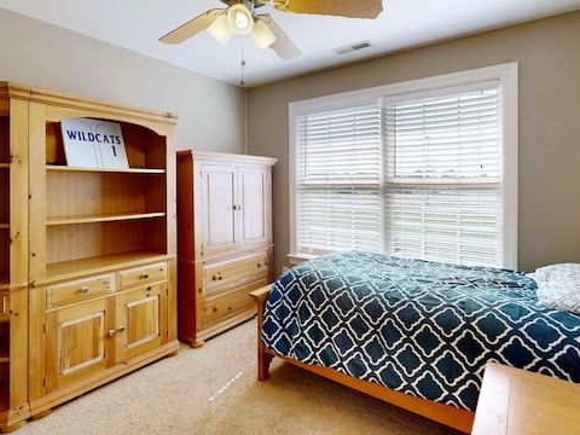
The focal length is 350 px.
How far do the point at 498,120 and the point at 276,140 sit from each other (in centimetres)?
224

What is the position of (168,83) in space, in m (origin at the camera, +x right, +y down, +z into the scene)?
(-1.17, -1.29, 3.45)

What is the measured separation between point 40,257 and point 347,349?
1953 mm

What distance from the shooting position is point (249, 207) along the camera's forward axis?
3.62 m

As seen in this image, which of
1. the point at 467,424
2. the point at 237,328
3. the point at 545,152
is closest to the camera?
the point at 467,424

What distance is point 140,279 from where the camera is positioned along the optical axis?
107 inches

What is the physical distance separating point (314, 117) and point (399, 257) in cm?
173

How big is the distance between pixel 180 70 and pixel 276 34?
1.91 metres

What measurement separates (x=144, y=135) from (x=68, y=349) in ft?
5.85

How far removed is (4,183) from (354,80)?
9.71 feet

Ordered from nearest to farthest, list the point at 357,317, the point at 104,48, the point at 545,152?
the point at 357,317
the point at 545,152
the point at 104,48

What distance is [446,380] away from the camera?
5.62ft

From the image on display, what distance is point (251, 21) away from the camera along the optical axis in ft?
5.70

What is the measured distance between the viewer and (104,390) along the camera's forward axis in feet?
8.05

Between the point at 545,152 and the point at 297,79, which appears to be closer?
the point at 545,152

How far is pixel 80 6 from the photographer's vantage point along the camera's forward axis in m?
2.40

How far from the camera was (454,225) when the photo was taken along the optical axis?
9.62ft

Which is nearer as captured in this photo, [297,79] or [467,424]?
[467,424]

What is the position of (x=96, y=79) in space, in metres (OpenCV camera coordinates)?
(-1.57, -1.13, 2.93)

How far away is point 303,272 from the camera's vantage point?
2.48 meters

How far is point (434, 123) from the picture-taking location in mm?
2986

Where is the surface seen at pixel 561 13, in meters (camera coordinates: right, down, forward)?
(1.92, -1.44, 2.41)
